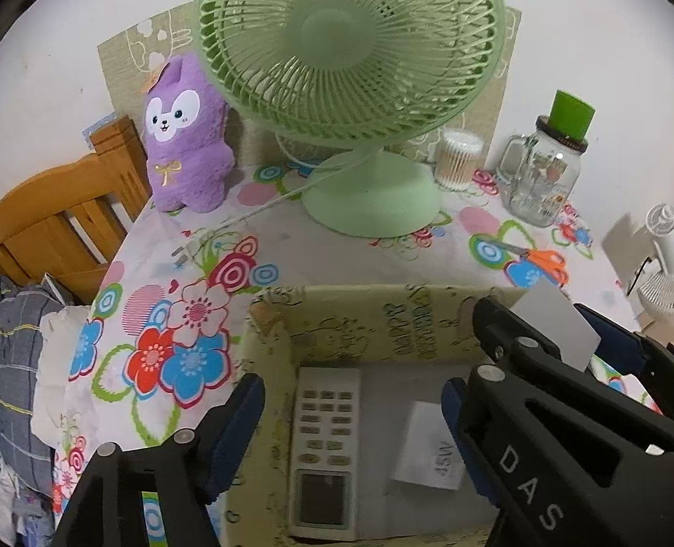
If you measured from the camera, would the surface at (x=192, y=349) or the surface at (x=252, y=111) be closer? Return JSON.
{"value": "surface at (x=252, y=111)"}
How far back from the lens is the surface at (x=331, y=258) in inches? Return JSON.
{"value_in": 11.8}
How far apart are the surface at (x=302, y=154) and the surface at (x=310, y=148) in real space, point to point in inches? Return JSON.
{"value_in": 0.6}
